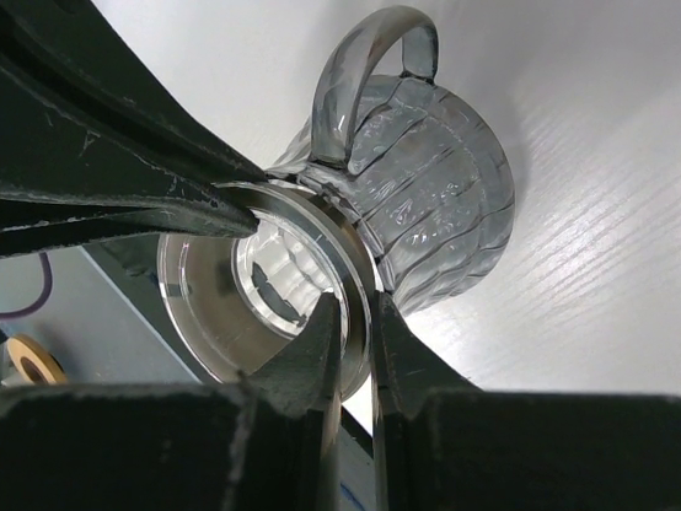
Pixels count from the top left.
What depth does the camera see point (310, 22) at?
~22.5 cm

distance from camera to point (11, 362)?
~76.2 cm

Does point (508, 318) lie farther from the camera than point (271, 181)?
yes

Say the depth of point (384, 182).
~16.3 cm

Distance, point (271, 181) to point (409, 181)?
~5.0 cm

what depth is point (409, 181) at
~16.9 cm

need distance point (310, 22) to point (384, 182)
~10.9 cm

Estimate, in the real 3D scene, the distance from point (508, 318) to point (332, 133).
~14.1 cm

